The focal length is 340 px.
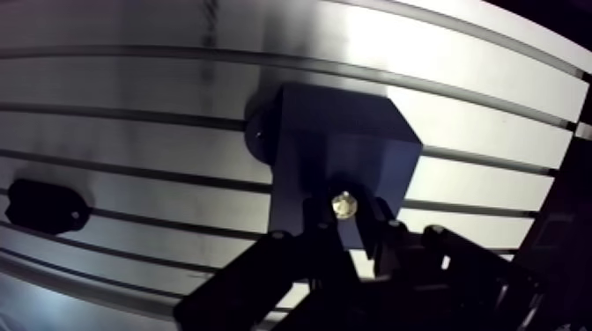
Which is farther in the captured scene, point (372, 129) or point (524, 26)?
point (524, 26)

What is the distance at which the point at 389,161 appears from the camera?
6.74 inches

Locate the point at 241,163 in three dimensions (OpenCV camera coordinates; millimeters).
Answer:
(-31, -4, 255)

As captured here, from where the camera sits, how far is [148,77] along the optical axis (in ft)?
0.730

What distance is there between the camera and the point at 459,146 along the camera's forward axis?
24.3 cm

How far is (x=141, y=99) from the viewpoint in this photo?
0.757 feet

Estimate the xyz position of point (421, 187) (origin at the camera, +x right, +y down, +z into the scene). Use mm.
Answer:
(114, 15, 262)

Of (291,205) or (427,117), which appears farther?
(427,117)

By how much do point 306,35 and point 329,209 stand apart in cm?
11.9

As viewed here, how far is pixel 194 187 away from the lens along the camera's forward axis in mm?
267

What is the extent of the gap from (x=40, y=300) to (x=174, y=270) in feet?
0.762

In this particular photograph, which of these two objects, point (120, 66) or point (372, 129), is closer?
point (372, 129)

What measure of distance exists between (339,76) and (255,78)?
0.187 feet

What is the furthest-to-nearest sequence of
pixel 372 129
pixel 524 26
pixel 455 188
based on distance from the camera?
1. pixel 455 188
2. pixel 524 26
3. pixel 372 129

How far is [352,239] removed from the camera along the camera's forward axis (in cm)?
18.7

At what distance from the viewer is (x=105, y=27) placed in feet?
0.668

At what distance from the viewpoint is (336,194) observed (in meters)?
0.175

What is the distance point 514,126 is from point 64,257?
0.468 m

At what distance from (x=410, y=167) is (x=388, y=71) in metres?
0.081

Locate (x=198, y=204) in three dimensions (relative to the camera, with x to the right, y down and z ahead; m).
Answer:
(-0.070, 0.030, 0.275)

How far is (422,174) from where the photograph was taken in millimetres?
257

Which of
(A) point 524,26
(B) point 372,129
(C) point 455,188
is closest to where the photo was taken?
(B) point 372,129

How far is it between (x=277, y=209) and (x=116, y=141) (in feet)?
0.495
